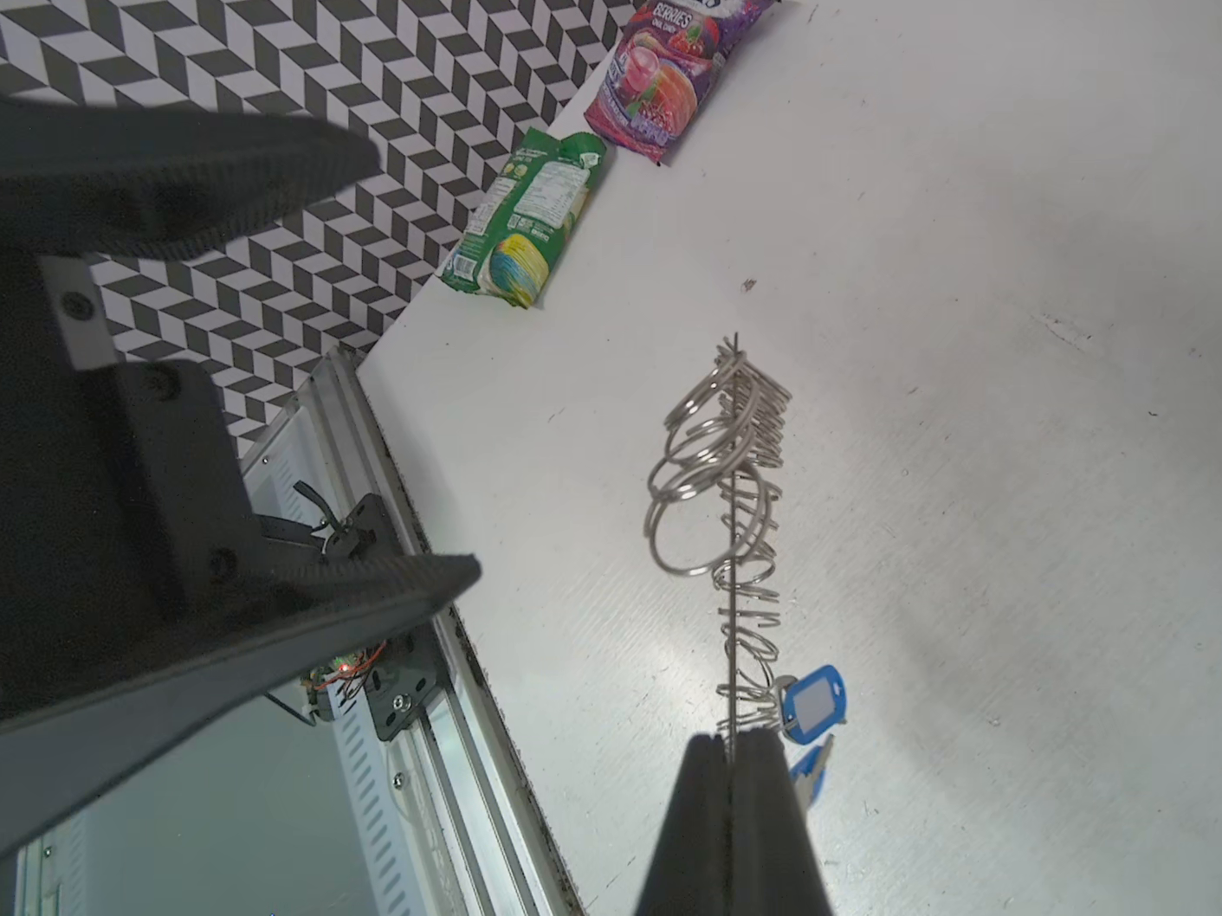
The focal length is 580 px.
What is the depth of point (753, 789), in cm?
7.7
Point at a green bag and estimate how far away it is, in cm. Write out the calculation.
Pixel: (528, 210)
Endpoints: (481, 294), (577, 133)
Span in pixels = sqrt((577 - 481)**2 + (294 - 133)**2) = 187 px
Actual span ~ 16.3 cm
Depth = focal length * actual span / span in pixels = 580 * 16.3 / 187 = 50.6 cm
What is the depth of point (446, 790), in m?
0.392
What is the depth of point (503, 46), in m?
0.533
